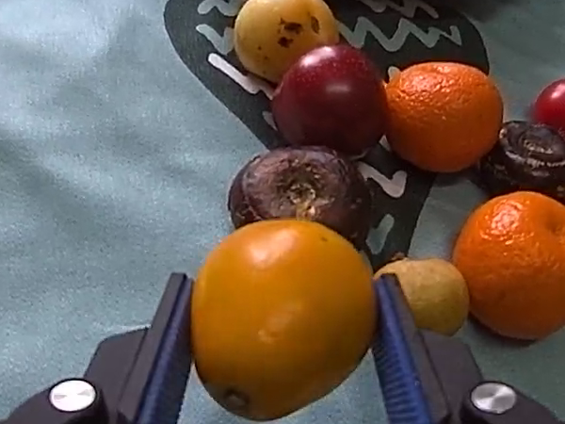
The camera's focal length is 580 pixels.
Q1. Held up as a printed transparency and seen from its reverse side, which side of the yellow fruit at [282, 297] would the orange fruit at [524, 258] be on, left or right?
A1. left

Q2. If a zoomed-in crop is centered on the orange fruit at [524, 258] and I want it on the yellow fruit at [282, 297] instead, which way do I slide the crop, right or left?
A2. left

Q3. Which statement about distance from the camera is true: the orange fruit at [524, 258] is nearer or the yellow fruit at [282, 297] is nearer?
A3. the yellow fruit is nearer

